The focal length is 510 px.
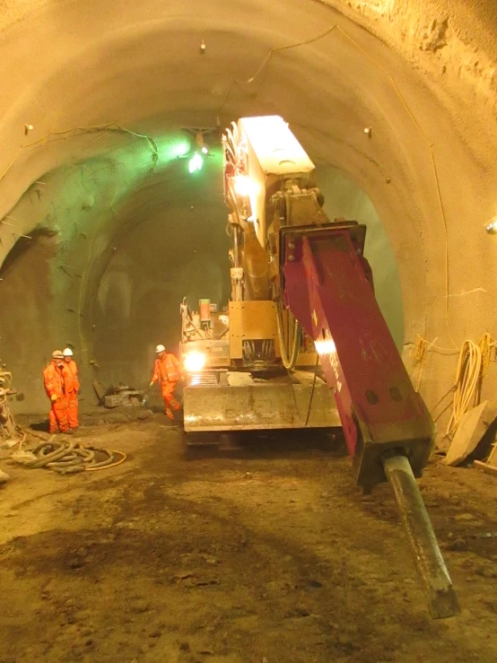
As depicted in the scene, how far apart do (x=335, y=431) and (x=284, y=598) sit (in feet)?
11.3

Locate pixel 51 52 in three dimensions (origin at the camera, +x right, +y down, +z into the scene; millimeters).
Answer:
(-2196, -3112, 5652)

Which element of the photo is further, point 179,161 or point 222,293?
point 222,293

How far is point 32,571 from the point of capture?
322 centimetres

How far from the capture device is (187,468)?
5.48 meters

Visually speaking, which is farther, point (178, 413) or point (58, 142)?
point (178, 413)

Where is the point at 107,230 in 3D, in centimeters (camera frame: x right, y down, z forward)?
(-356, -256, 1277)

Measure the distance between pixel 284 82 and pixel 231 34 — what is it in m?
1.08

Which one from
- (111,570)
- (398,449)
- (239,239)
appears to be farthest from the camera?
(239,239)

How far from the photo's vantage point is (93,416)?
1032 centimetres

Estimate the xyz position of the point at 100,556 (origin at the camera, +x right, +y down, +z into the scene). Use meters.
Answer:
(-0.99, 1.50, 3.39)

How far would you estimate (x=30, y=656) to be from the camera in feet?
7.81

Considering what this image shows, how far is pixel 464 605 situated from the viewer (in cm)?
270

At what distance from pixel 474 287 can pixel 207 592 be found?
14.4ft

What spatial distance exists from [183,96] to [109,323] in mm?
8583

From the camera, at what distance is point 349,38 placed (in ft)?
18.6

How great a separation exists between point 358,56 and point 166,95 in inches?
133

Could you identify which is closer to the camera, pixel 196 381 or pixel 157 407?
pixel 196 381

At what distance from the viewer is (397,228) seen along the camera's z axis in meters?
7.53

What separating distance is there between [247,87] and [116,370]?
982cm

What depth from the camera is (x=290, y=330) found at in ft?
19.9

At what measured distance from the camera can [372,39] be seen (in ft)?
17.8

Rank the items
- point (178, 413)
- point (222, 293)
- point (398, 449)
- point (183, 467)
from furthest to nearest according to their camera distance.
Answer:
1. point (222, 293)
2. point (178, 413)
3. point (183, 467)
4. point (398, 449)
